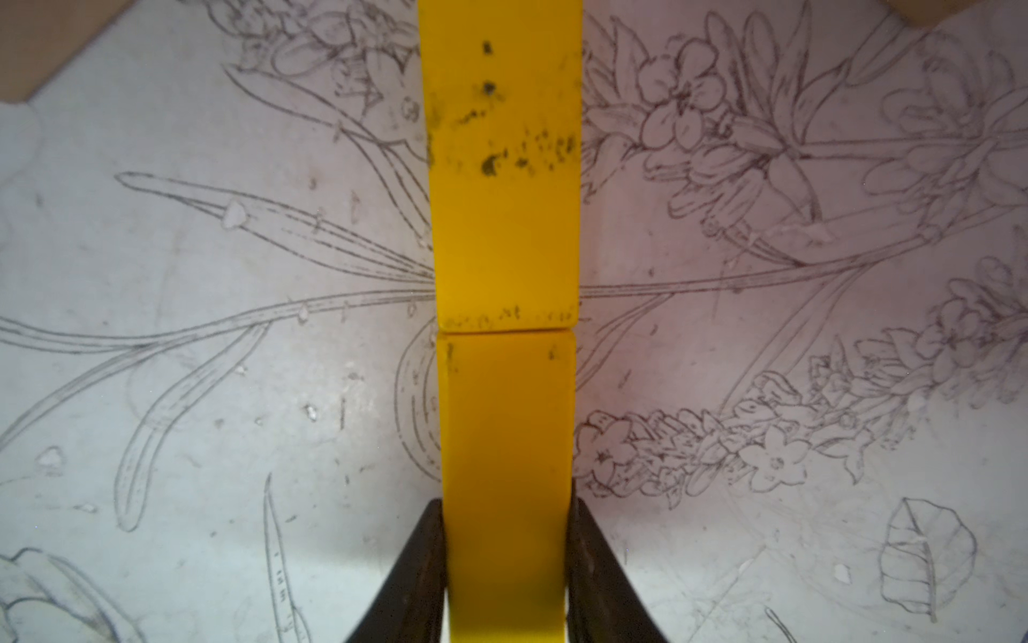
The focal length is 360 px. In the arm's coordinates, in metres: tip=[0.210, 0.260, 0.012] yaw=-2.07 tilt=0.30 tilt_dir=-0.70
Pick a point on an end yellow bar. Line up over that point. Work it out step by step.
End yellow bar: at (507, 418)
Going straight down, the gripper lands at: (509, 521)
Error right in the picture ≈ -0.001 m
Error up in the picture ≈ 0.033 m
Picture right, in the arm's axes = (cos(yaw), sin(yaw)) = (cos(-2.07), sin(-2.07)) = (-0.479, -0.878)
Picture up, in the arm's axes = (-sin(yaw), cos(yaw)) = (0.878, -0.479)
Move = error right * picture right + error up * picture up = -0.001 * (-0.479, -0.878) + 0.033 * (0.878, -0.479) = (0.029, -0.015) m
Target = tip + move = (0.210, 0.260) + (0.029, -0.015) = (0.239, 0.245) m
Distance to move = sqrt(0.029^2 + (-0.015)^2) = 0.033 m
Lined up to begin with (within 0.02 m)? 0.033 >= 0.02, so no
